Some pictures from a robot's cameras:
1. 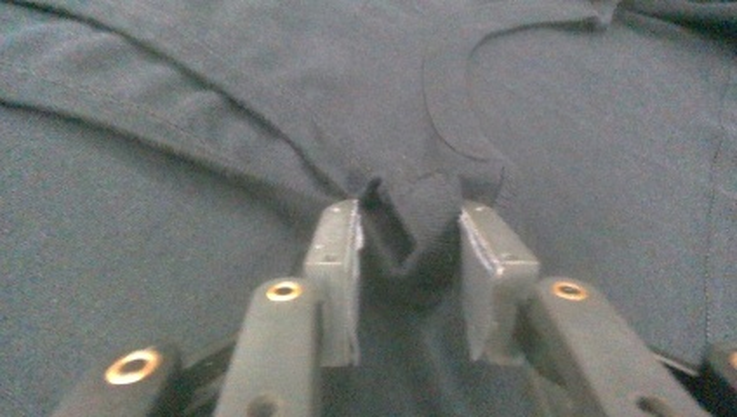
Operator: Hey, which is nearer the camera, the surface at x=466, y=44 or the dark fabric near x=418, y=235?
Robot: Pretty sure it's the dark fabric near x=418, y=235.
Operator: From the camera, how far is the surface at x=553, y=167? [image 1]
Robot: Maybe 15.2 centimeters.
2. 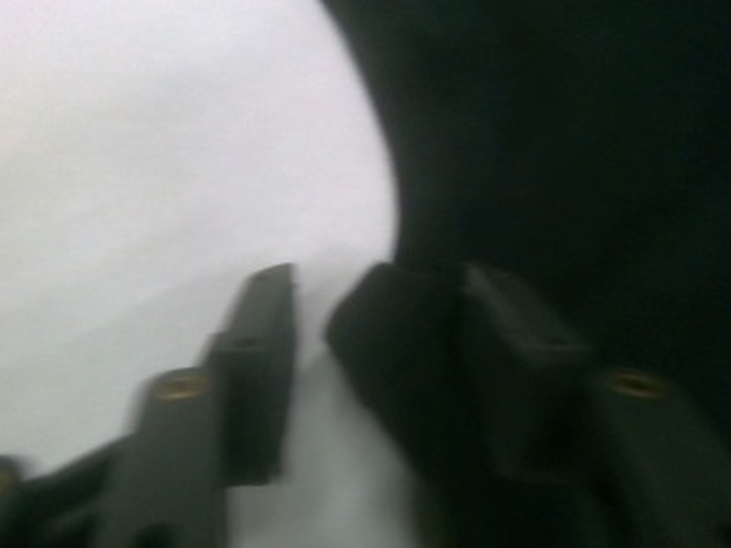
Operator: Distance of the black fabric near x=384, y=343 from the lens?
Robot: About 12.3 centimeters from the camera.
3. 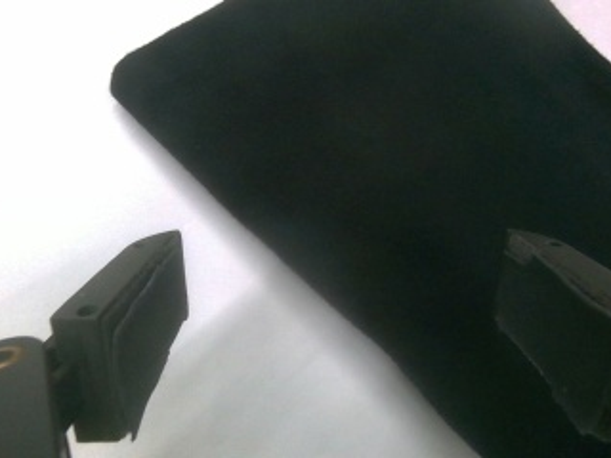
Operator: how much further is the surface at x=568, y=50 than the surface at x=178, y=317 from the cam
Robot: I'd say 11.0 centimeters.
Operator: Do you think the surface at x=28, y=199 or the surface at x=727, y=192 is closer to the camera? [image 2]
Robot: Closer: the surface at x=28, y=199
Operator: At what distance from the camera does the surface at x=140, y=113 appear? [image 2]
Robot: About 13.0 centimeters from the camera.
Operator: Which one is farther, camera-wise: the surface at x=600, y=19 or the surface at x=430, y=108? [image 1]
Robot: The surface at x=600, y=19 is deeper.
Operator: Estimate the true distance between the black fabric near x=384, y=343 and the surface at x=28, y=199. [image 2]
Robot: Somewhere around 9.4 centimeters.
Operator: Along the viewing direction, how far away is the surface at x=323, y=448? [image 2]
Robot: Estimated at 10.8 centimeters.
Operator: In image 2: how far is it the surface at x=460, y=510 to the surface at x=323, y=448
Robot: They're about 3.7 centimeters apart.
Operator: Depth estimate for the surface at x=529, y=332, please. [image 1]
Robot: Approximately 6.8 centimeters.
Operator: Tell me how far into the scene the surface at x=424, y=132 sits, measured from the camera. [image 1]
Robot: 14.4 centimeters from the camera.
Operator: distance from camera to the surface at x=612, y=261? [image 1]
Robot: About 13.2 centimeters.
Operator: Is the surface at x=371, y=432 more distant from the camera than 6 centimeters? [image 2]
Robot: yes
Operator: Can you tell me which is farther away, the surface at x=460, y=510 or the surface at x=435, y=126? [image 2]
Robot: That would be the surface at x=435, y=126.
